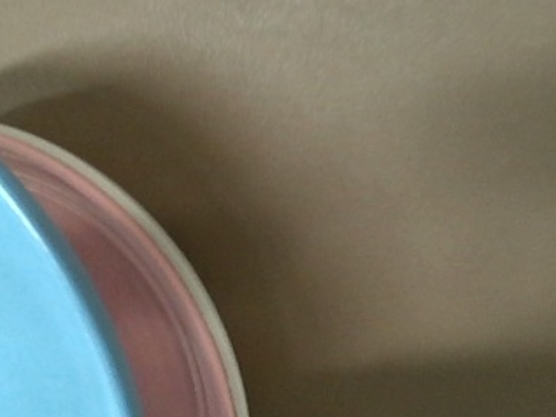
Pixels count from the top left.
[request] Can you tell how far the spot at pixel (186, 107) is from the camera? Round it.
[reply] About 0.21 m from the camera.
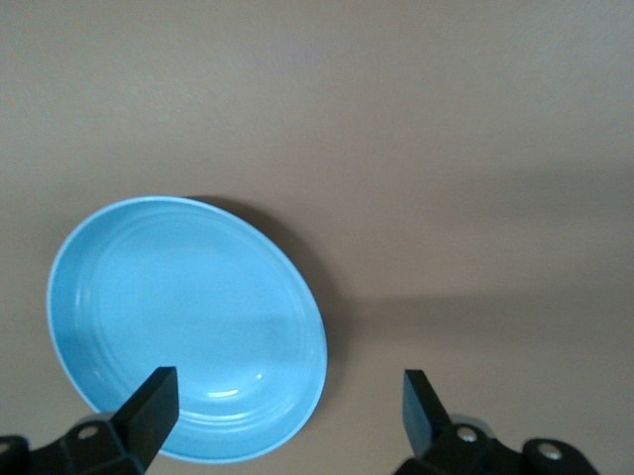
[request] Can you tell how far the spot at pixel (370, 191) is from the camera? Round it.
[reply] About 0.23 m from the camera.
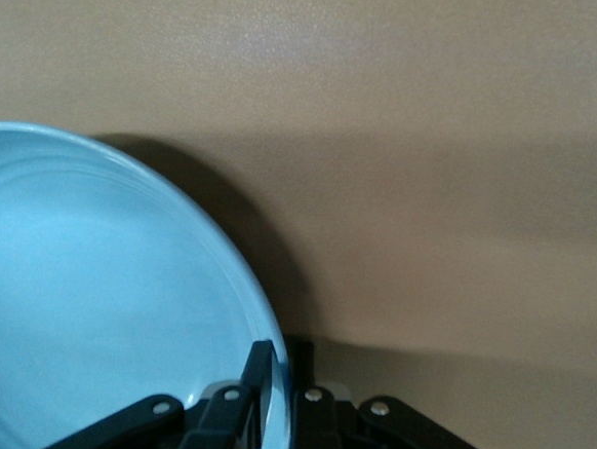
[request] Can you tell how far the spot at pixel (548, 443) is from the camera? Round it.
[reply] About 0.14 m from the camera.
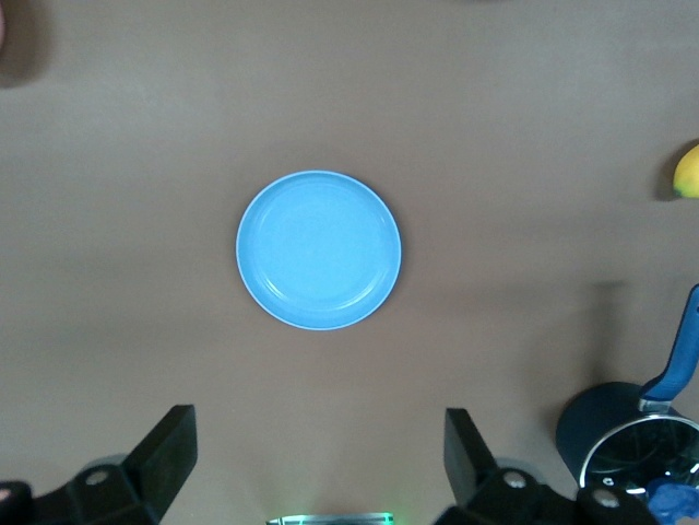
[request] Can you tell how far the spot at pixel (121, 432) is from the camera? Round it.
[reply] About 0.61 m from the camera.
